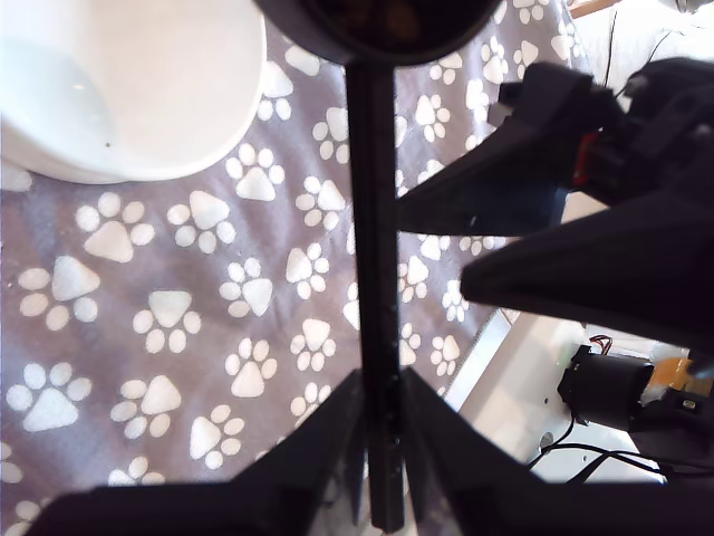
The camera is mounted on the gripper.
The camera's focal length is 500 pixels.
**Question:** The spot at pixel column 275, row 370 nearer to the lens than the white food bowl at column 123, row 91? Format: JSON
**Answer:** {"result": false}

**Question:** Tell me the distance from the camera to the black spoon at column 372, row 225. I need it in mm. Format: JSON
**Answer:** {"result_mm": 102}

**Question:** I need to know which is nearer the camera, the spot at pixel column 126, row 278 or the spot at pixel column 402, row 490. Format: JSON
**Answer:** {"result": "spot at pixel column 402, row 490"}

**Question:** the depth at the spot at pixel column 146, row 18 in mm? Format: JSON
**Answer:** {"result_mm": 204}

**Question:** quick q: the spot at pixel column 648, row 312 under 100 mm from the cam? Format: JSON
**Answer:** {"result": false}

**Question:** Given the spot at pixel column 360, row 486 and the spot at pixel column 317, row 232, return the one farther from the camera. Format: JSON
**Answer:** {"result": "spot at pixel column 317, row 232"}

